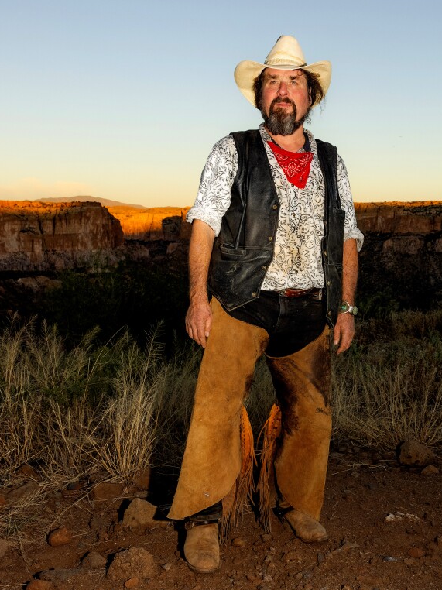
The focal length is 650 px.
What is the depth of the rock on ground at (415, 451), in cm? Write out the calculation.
Endpoints: (397, 453), (434, 453)
True size ≈ 22.8 cm
Size in pixels = 434 − 397 = 37 px
Depth = focal length × true size ÷ size in pixels = 650 × 22.8 ÷ 37 = 400.5 cm
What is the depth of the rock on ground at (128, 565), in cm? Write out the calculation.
Endpoints: (107, 569), (156, 565)
True size ≈ 19.8 cm
Size in pixels = √((156 − 107)² + (569 − 565)²) = 49 px
Depth = focal length × true size ÷ size in pixels = 650 × 19.8 ÷ 49 = 262.7 cm
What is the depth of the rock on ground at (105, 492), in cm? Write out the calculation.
Endpoints: (91, 492), (124, 489)
True size ≈ 17.5 cm
Size in pixels = √((124 − 91)² + (492 − 489)²) = 33 px
Depth = focal length × true size ÷ size in pixels = 650 × 17.5 ÷ 33 = 344.7 cm
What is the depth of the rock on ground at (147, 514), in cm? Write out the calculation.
Endpoints: (122, 521), (169, 521)
True size ≈ 22.4 cm
Size in pixels = 169 − 122 = 47 px
Depth = focal length × true size ÷ size in pixels = 650 × 22.4 ÷ 47 = 309.8 cm
